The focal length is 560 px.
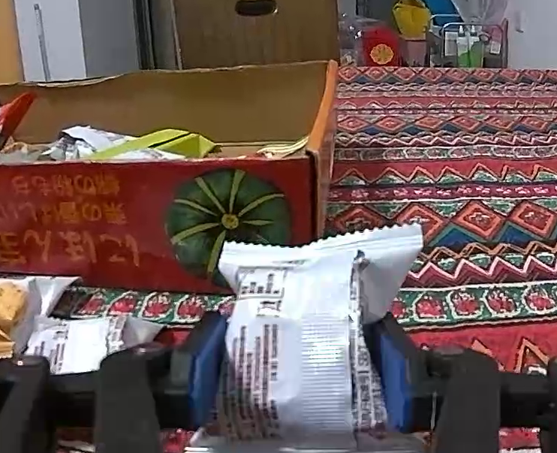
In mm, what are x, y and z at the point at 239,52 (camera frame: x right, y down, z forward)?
(-92, -396, 1231)

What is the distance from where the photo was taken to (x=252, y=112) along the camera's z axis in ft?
1.479

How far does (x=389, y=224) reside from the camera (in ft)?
1.070

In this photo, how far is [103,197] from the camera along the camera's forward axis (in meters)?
0.249

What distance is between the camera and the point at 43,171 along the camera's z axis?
24.6cm

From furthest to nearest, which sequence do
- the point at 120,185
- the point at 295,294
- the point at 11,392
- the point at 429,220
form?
the point at 429,220 > the point at 120,185 > the point at 295,294 > the point at 11,392

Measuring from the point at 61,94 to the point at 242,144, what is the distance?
17.5cm

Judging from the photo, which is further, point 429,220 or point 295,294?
point 429,220

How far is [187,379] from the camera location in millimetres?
97

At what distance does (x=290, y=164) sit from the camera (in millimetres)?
231

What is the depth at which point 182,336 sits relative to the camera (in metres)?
0.237

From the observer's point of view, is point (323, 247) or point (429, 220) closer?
point (323, 247)

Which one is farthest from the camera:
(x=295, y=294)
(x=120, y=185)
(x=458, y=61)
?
(x=458, y=61)

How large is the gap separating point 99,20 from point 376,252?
3.162 meters

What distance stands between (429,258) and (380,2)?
115.76 inches

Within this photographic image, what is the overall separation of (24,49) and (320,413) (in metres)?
3.156

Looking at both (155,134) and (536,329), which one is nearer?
(536,329)

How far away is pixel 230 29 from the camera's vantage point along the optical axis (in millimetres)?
1218

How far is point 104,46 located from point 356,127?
2880 millimetres

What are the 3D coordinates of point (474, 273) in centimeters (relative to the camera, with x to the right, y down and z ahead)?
(9.8, 2.5, 26.9)

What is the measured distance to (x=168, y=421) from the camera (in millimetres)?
94

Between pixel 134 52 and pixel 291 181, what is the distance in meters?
3.564

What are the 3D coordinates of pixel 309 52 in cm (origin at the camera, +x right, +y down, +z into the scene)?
(7.1, -40.0, 124.9)
